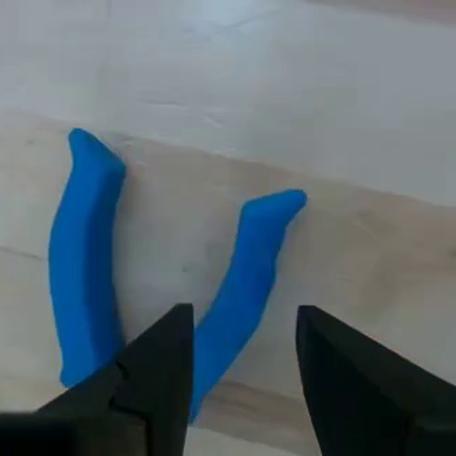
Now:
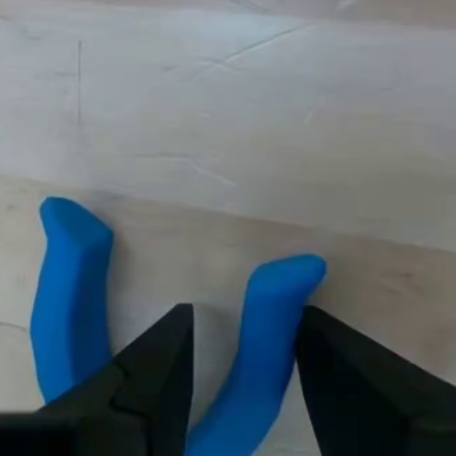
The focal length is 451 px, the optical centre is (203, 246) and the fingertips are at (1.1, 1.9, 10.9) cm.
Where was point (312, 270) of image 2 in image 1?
[295, 203]
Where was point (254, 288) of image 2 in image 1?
[246, 220]
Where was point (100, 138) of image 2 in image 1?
[119, 85]
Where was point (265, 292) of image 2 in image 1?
[255, 222]
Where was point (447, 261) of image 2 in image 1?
[397, 203]
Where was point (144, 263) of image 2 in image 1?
[149, 195]
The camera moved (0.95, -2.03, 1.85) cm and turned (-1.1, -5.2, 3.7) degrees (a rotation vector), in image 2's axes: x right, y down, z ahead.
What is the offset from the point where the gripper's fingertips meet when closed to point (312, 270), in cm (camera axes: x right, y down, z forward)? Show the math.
Match in image 1: (295, 203)
Lens distortion: small
Corrected for the turn = (295, 203) rotated by (1.1, 5.2, -3.7) degrees = (335, 186)
Parallax in y = 186 - 270 = -84 px
Pixels from centre = 186 - 246 = -60 px
Depth = (focal length · move down - pixels from centre · move ahead) / parallax = (451 · (-2.03) - (-60) · 1.85) / (-84) = (-915.53 - (-111)) / (-84) = -804.53 / (-84) = 9.6 cm
Right of the camera = (x - centre x) · depth / focal length = (312 - 203) · 9.6 / 451 = 2.3 cm
Down from the camera = (y - centre y) · depth / focal length = (270 - 246) · 9.6 / 451 = 0.5 cm
From the fingertips = (right, down, depth) - fingertips = (2.3, 0.5, 9.6) - (1.1, 1.9, 10.9) = (1.2, -1.4, -1.3) cm
If I closed now, would that point be between the fingertips? maybe
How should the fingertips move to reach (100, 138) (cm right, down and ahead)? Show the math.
Match in image 1: (119, 85)
Lens distortion: small
Corrected for the turn = (119, 85) rotated by (1.1, 5.2, -3.7) degrees = (150, 82)
Parallax in y = 82 - 138 = -56 px
Pixels from centre = 82 - 246 = -164 px
Depth = (focal length · move down - pixels from centre · move ahead) / parallax = (451 · (-2.03) - (-164) · 1.85) / (-56) = (-915.53 - (-303.4)) / (-56) = -612.13 / (-56) = 10.9 cm
Right of the camera = (x - centre x) · depth / focal length = (100 - 203) · 10.9 / 451 = -2.5 cm
Down from the camera = (y - centre y) · depth / focal length = (138 - 246) · 10.9 / 451 = -2.6 cm
From the fingertips = (right, down, depth) - fingertips = (-2.5, -2.6, 10.9) - (1.1, 1.9, 10.9) = (-3.6, -4.5, 0.0) cm
If I closed now, would that point be between the fingertips? no
